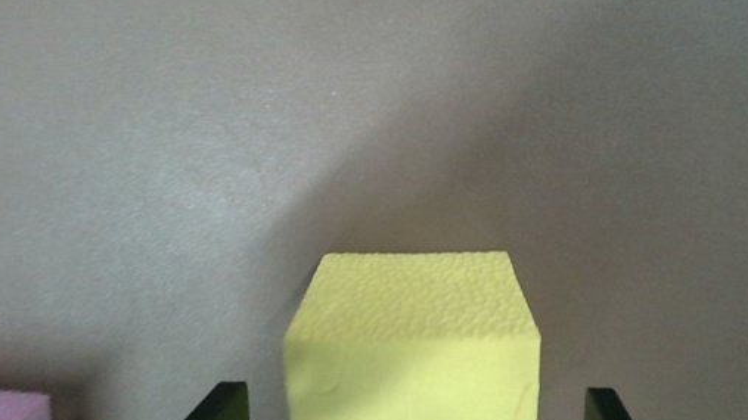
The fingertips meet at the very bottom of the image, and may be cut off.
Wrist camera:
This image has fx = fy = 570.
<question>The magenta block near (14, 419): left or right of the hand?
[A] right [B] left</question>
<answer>B</answer>
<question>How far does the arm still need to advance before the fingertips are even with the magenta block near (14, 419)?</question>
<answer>1.7 cm</answer>
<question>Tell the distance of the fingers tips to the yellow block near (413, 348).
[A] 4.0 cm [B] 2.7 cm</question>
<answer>A</answer>
